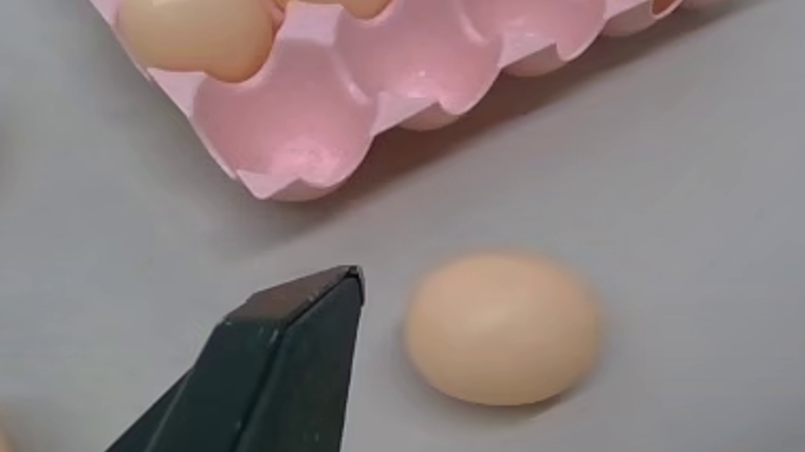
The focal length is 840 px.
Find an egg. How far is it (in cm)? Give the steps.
Pixel: (500, 325)
Endpoints: (404, 328), (600, 328)
Size in the image = 600 - 404 = 196 px
Physical size ~ 4.8 cm
Distance = focal length * physical size / size in the image = 840 * 4.8 / 196 = 20.6 cm
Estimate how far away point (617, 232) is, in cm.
25.2
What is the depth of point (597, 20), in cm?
26.8
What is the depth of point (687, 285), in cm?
24.4
